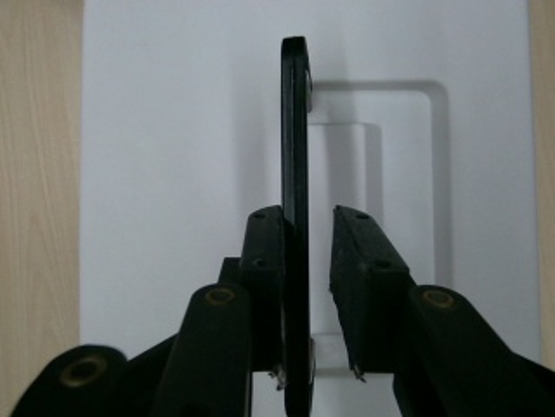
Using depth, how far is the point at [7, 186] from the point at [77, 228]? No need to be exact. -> Roughly 6 cm
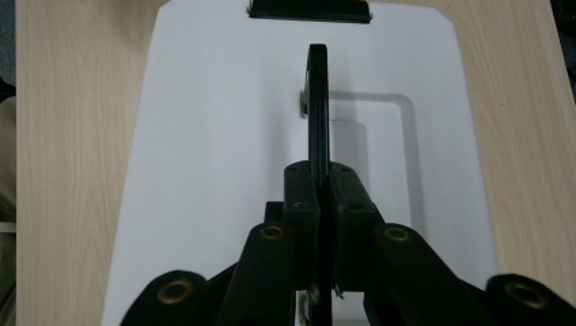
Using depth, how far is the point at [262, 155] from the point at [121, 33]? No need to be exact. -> Roughly 27 cm
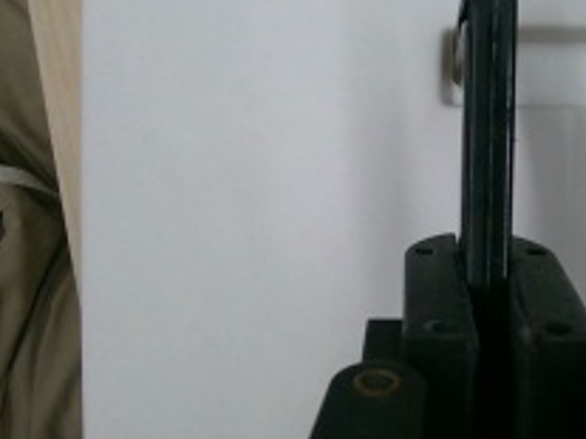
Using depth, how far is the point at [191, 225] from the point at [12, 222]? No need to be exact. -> Roughly 30 cm
